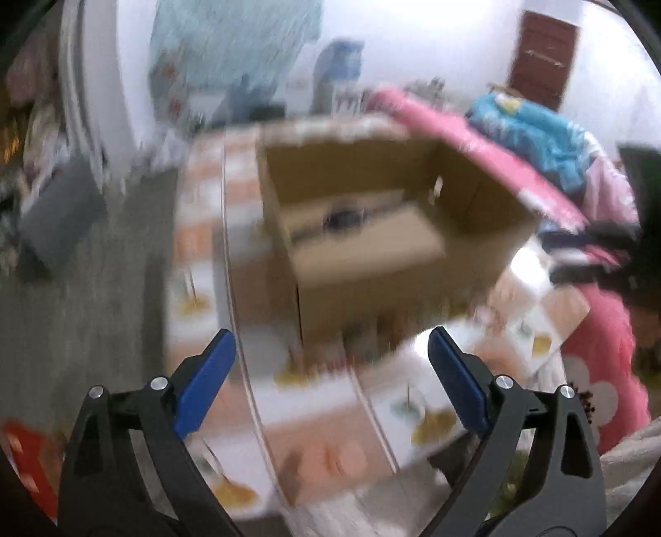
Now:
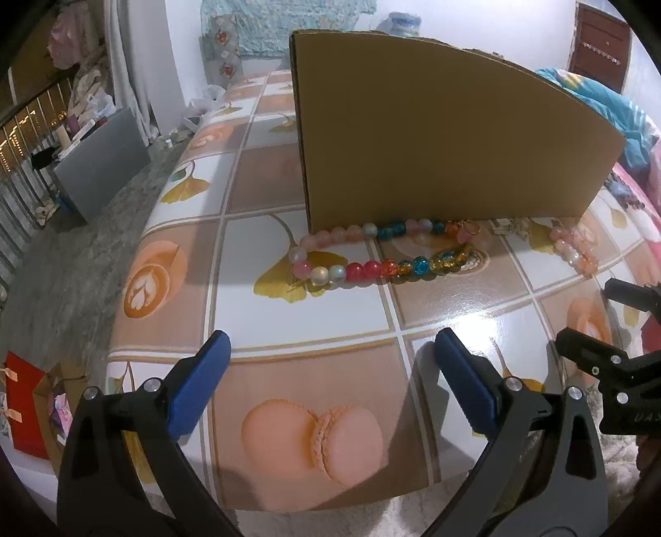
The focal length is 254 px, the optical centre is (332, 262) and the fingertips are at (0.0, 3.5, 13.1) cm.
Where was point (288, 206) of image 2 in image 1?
[281, 320]
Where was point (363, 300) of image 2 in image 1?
[341, 384]
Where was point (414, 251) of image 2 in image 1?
[367, 345]
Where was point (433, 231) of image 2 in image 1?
[378, 328]
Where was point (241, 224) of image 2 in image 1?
[250, 336]
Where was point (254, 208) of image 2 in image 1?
[256, 321]
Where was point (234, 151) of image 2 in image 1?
[221, 265]
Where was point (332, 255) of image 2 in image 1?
[318, 355]
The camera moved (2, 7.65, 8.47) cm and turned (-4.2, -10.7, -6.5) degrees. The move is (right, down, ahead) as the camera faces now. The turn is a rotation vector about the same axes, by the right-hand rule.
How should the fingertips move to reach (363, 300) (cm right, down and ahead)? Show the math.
In image 1: (341, 384)
Lens distortion: too large to triangulate
Depth by eye: about 12.8 cm
Right of the camera = (x - centre x) * depth / focal length = (363 - 332) * 12.8 / 254 = 1.6 cm
Down from the camera = (y - centre y) * depth / focal length = (300 - 262) * 12.8 / 254 = 1.9 cm
From the fingertips = (right, down, depth) - fingertips = (1.6, 1.9, 12.8) - (0.0, 3.5, 13.1) = (1.6, -1.6, -0.3) cm
If I closed now, would that point be between the fingertips? maybe
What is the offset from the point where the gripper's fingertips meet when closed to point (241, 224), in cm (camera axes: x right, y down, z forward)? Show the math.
In image 1: (250, 336)
Lens distortion: too large to triangulate
Depth by eye: about 16.0 cm
Right of the camera: about -6.1 cm
Down from the camera: about -2.6 cm
From the fingertips = (right, down, depth) - fingertips = (-6.1, -2.6, 16.0) - (0.0, 3.5, 13.1) = (-6.1, -6.1, 2.9) cm
If I closed now, would that point be between the fingertips? no
